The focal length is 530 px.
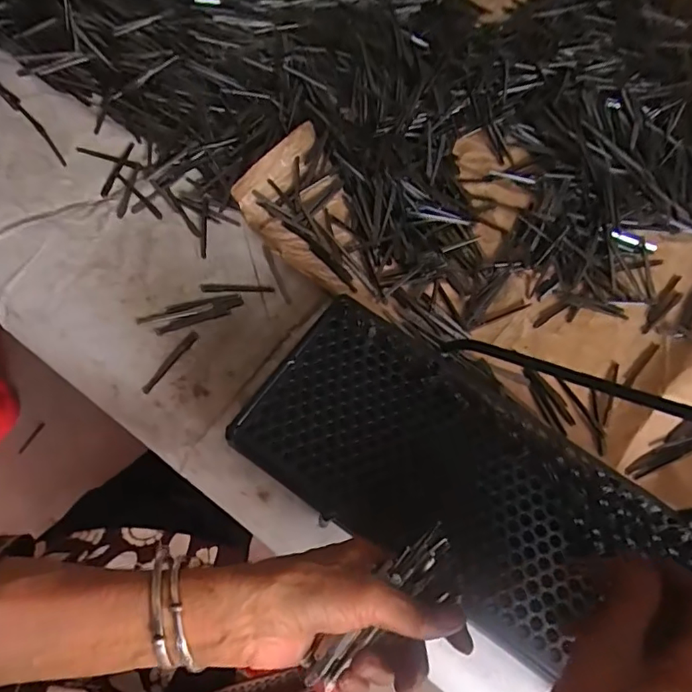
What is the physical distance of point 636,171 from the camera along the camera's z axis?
0.571 meters

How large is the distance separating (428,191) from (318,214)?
0.116 meters

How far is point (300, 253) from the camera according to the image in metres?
0.522

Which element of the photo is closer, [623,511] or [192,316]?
[623,511]

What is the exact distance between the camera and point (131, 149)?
556mm

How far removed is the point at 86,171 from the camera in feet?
1.792

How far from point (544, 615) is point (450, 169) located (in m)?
0.421

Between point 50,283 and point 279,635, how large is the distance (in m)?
0.380

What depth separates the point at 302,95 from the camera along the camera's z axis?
587 mm

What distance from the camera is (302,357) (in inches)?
16.13

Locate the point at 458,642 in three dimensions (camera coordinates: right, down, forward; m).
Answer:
(0.067, 0.176, 0.316)

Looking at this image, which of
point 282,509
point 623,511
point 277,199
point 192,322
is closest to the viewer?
point 623,511

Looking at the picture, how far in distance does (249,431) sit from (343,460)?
71 mm

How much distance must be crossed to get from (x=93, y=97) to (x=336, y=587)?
56.9cm

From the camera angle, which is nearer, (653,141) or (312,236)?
(312,236)

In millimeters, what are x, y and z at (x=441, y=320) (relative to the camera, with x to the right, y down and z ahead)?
(90, -24, 503)

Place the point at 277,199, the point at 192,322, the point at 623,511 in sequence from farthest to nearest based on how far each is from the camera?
1. the point at 277,199
2. the point at 192,322
3. the point at 623,511

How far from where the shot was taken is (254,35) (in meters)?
0.611

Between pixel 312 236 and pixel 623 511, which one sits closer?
pixel 623 511

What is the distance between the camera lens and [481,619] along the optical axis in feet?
1.129

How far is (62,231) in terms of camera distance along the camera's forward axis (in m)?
0.515

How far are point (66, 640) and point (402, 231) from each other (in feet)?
1.379

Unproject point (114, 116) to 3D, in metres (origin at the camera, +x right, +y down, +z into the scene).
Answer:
(-0.251, -0.250, 0.579)
